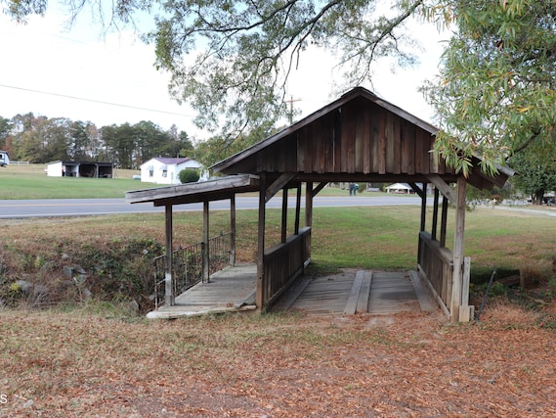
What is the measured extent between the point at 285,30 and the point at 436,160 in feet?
23.0

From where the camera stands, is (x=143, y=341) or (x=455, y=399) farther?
(x=143, y=341)

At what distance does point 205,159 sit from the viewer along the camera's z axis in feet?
46.1

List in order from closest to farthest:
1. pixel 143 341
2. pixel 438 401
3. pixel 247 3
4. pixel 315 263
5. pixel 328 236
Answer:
pixel 438 401 → pixel 143 341 → pixel 247 3 → pixel 315 263 → pixel 328 236

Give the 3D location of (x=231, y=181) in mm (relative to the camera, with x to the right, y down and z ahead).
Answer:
(-823, -481, 8707)

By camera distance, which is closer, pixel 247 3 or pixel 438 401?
pixel 438 401

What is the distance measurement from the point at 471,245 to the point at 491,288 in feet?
35.8

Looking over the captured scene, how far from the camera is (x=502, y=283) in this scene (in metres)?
11.1

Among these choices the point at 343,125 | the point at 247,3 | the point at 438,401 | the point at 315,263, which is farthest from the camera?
the point at 315,263

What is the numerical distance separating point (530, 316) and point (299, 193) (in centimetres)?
761

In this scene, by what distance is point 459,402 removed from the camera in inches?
183

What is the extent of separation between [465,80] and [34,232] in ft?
40.8

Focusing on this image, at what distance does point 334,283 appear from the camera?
12.8 metres

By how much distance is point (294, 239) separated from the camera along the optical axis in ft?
41.8

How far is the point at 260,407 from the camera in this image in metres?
4.47

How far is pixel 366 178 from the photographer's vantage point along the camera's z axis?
9583 millimetres

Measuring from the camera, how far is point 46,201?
2467 cm

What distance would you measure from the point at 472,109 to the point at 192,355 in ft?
14.2

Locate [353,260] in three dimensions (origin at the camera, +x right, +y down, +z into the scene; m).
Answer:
(2.66, 1.83, 17.39)

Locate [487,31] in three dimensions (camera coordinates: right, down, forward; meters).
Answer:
(2.95, -2.49, 6.90)

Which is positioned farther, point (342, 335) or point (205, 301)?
point (205, 301)

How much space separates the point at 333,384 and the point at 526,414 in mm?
1796

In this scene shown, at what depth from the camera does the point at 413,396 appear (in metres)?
4.77
